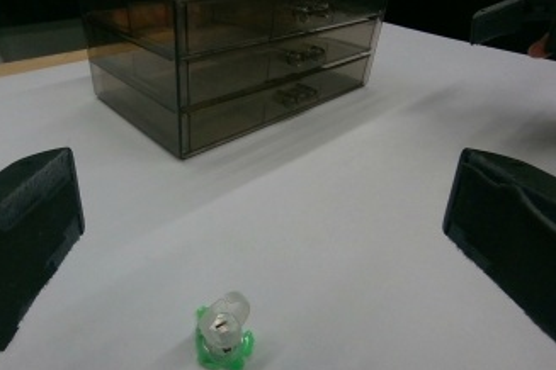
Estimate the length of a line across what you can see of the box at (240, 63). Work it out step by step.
Actual span ≈ 25.9 cm
Opposite edges: (90, 63), (371, 63)
Span in pixels = 371 - 90 = 281 px
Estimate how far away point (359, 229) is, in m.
0.203
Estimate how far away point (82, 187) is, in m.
0.221
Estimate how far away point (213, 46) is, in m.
0.223
